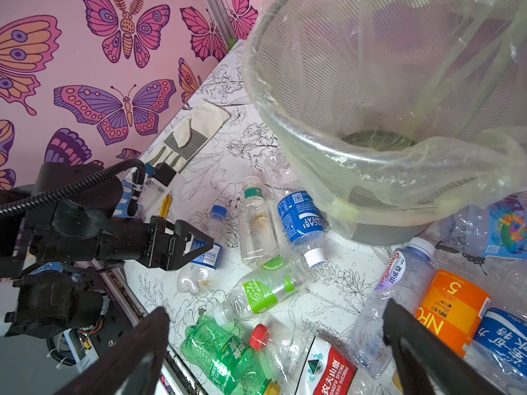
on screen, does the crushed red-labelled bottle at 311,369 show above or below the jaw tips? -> below
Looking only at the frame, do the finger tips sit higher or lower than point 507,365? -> higher
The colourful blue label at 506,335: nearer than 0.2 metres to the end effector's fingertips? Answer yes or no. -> no
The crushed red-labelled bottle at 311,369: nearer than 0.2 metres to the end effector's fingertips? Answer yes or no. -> no
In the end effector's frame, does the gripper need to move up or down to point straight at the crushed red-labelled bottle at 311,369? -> down
